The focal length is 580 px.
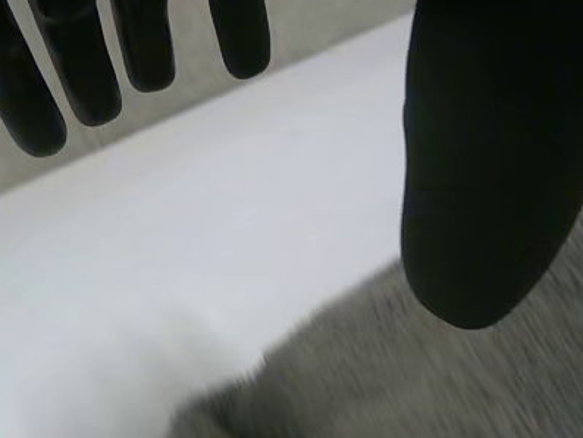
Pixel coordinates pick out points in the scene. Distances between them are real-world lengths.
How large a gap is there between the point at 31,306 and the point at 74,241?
88 millimetres

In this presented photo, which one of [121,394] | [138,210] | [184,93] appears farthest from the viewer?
[184,93]

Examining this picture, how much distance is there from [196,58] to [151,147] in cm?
16.7

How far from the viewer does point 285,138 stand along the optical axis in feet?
1.799

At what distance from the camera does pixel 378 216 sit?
14.80 inches

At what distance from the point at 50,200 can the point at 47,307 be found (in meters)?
0.232

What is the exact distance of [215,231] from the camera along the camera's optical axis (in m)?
0.413

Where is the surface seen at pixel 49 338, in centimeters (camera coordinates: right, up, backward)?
(-15.1, -7.5, -34.7)

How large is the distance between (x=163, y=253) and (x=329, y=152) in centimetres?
16.9

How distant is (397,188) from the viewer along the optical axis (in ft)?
1.331

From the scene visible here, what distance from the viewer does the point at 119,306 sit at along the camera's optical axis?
0.358 m

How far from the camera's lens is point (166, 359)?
0.302 meters

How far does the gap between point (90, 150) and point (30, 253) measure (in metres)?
0.259

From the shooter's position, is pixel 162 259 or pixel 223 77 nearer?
pixel 162 259

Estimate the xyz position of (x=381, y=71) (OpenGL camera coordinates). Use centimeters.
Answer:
(10.0, 16.8, -66.8)

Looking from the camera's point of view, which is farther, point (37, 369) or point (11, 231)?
point (11, 231)

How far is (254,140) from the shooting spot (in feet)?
1.864

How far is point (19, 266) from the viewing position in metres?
0.453

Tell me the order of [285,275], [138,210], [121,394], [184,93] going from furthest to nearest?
[184,93]
[138,210]
[285,275]
[121,394]

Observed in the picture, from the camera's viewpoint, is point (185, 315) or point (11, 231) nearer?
point (185, 315)

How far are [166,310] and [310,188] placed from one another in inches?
5.98

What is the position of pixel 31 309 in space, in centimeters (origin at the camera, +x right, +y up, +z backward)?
(-18.1, -6.3, -38.5)

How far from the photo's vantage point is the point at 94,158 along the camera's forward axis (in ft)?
2.230
